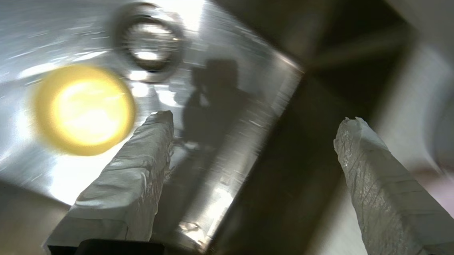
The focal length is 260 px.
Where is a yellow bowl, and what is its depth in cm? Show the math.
Pixel: (83, 110)
Edge pixels: (84, 64), (84, 155)
Size in the image = 155 - 64 = 91 px
Physical size: about 13.3 cm
Depth = focal length * physical size / size in the image = 260 * 13.3 / 91 = 38.0 cm
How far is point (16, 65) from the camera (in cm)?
35.0
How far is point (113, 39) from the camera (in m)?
0.38
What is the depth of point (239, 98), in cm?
43.7
